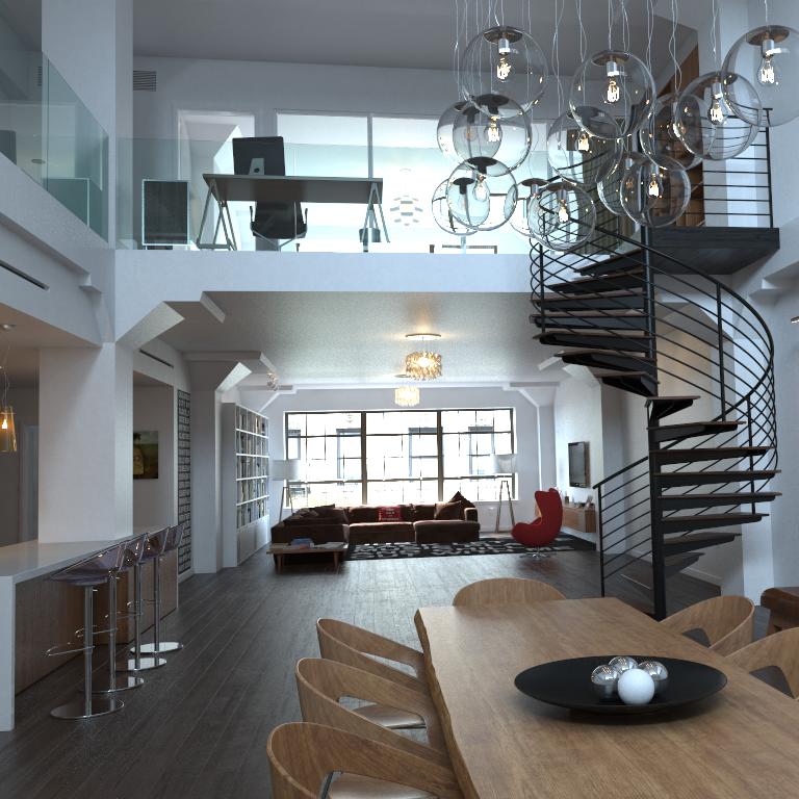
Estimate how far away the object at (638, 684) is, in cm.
249.4
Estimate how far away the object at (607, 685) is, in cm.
256.8
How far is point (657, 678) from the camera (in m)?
2.530
